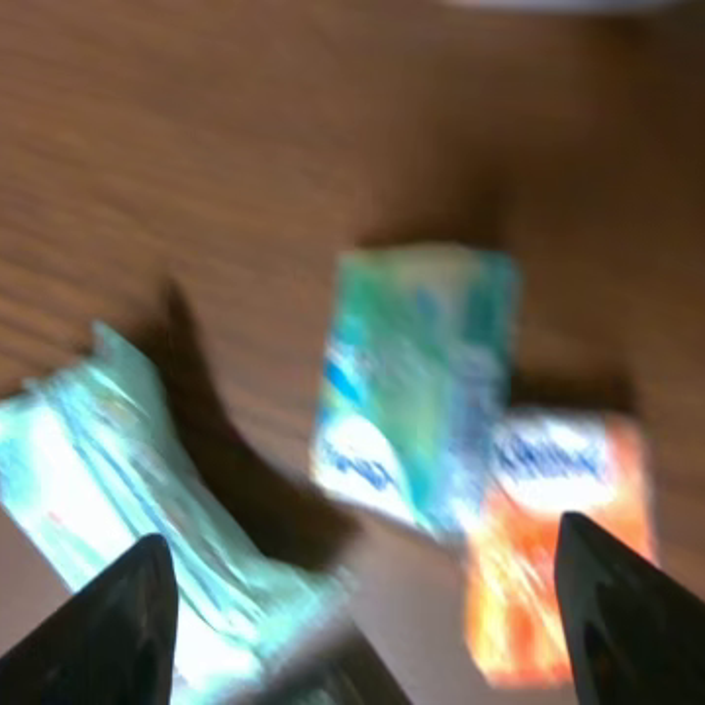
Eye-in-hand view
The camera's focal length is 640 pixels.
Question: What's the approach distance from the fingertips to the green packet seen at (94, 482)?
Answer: 3.2in

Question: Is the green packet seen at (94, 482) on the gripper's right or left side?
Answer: Left

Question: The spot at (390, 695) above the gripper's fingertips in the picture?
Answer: No

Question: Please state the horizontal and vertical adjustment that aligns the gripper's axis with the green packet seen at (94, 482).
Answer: 3.0in to the left, then 1.7in down

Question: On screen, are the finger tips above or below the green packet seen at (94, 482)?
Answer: Below

